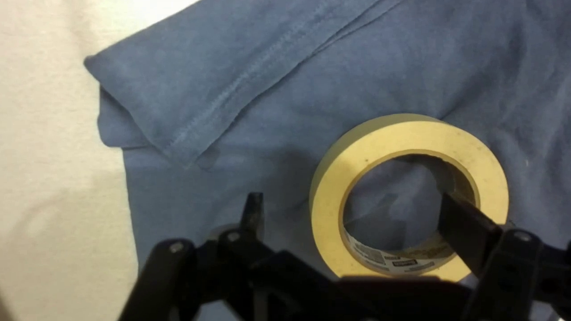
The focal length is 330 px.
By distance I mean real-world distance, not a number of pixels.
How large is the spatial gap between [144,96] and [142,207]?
82mm

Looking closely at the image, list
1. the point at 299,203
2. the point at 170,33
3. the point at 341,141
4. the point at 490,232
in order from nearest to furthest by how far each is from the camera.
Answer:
the point at 490,232 < the point at 170,33 < the point at 341,141 < the point at 299,203

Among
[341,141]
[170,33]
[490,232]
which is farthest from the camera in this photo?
[341,141]

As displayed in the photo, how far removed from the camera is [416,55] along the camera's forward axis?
0.620 feet

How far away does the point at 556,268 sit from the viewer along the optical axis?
110mm

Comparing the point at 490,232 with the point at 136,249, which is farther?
the point at 136,249

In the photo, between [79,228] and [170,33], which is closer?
[170,33]

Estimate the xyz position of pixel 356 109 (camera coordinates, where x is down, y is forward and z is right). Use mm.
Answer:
(-31, 198, 42)

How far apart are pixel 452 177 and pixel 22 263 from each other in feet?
1.02

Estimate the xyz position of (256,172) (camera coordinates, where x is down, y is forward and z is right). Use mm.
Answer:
(7, 213, -19)

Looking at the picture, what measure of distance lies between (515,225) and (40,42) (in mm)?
319

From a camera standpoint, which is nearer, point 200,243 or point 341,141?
point 341,141

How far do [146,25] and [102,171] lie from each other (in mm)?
101

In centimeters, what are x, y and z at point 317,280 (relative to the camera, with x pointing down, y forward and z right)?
(3.2, 8.7, 0.8)

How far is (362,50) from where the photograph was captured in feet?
0.62

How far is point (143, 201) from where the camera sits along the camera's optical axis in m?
0.22

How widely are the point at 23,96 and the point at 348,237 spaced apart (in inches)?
8.96

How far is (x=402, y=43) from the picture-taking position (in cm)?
18.7

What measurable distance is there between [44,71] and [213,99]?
0.11m

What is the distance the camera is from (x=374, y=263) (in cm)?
21.3

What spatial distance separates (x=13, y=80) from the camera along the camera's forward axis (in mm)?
206

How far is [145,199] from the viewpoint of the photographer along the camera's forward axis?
22.2 centimetres

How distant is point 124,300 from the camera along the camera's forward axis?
0.824ft
